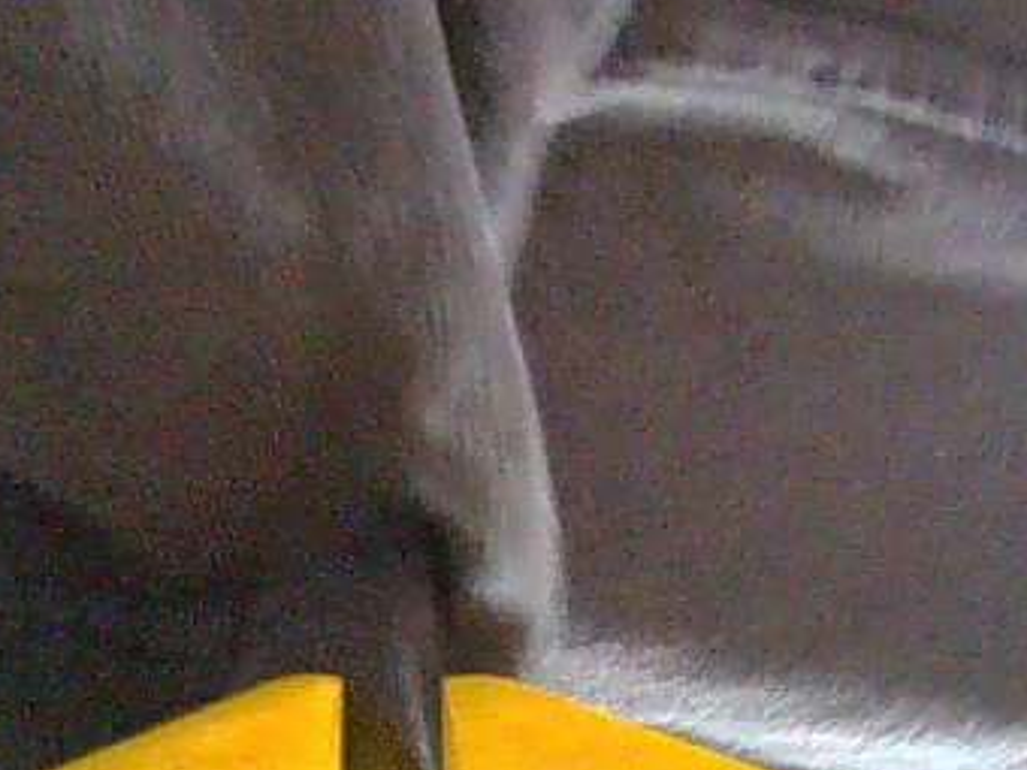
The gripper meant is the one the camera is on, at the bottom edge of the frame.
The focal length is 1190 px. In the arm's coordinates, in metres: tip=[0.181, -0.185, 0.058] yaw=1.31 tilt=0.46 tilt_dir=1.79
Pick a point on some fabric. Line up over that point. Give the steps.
Fabric: at (34, 13)
Going straight down, the gripper lands at: (386, 728)
Offset right in the image ≈ -0.020 m
Offset up in the image ≈ 0.056 m
Image right, in the arm's axes = (cos(yaw), sin(yaw)) = (cos(1.31), sin(1.31)) = (0.258, 0.966)
Image up, in the arm's axes = (-sin(yaw), cos(yaw)) = (-0.966, 0.258)
Move = offset right × image right + offset up × image up = -0.020 × (0.258, 0.966) + 0.056 × (-0.966, 0.258) = (-0.059, -0.005) m
Goal = tip + move = (0.181, -0.185) + (-0.059, -0.005) = (0.122, -0.190) m
Distance to move = √((-0.059)² + (-0.005)²) = 0.059 m
Lined up before the move (within 0.02 m)? 0.059 ≥ 0.02, so no
